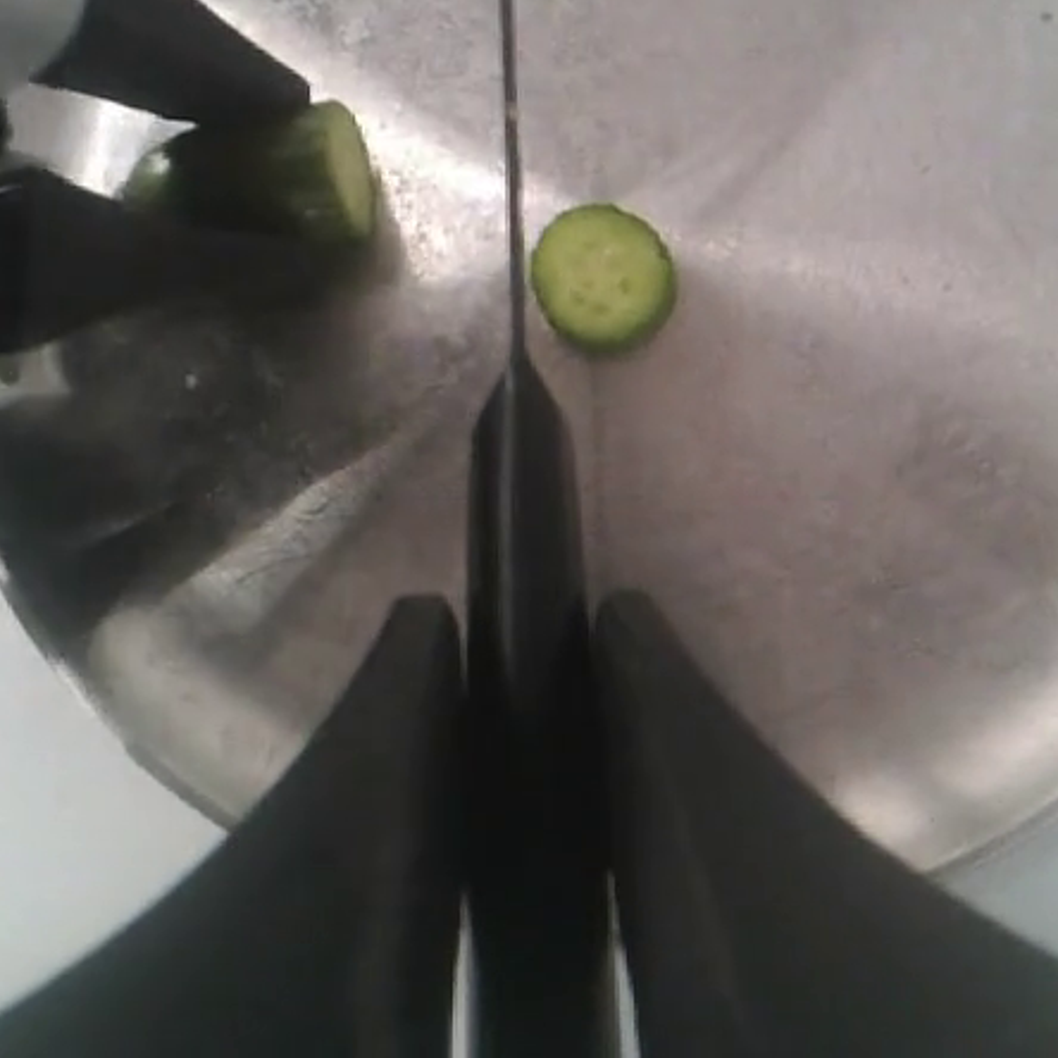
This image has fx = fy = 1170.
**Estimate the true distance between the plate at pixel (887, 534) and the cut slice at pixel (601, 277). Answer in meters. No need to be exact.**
0.07 m

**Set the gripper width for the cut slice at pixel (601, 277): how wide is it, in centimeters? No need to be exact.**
3 cm

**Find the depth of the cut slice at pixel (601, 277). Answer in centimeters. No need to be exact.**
23 cm

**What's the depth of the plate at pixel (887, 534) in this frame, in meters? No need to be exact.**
0.23 m

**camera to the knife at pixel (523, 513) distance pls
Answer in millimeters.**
123 mm

